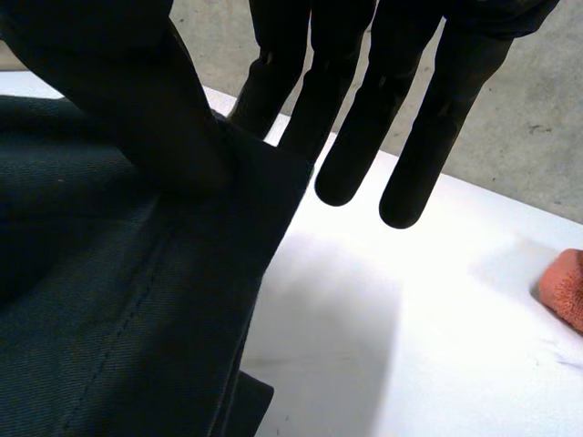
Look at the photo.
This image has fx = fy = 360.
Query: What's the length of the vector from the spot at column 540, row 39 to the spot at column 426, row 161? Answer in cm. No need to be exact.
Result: 51
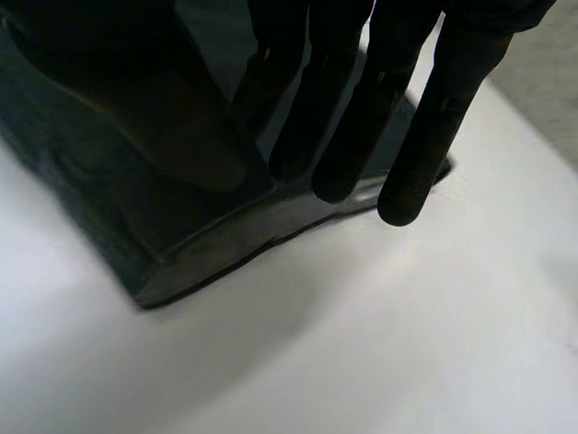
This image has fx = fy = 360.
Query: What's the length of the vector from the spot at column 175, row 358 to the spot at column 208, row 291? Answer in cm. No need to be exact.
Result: 4
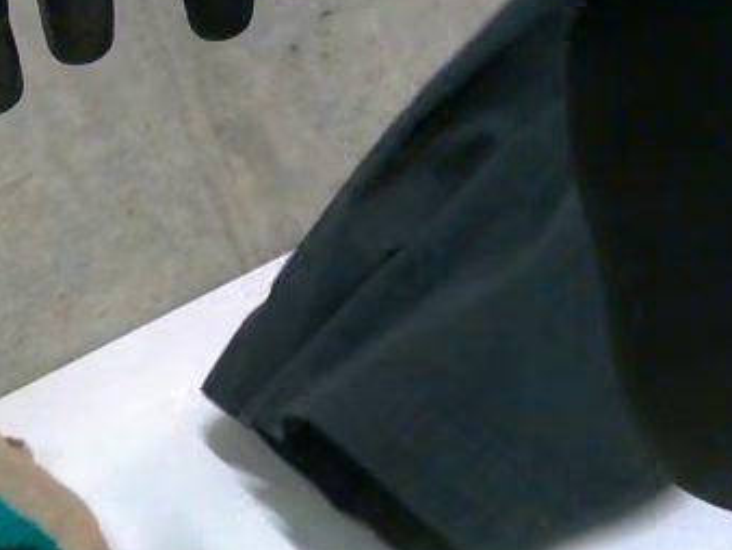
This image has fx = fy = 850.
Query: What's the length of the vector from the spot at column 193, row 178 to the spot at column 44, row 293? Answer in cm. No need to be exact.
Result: 15
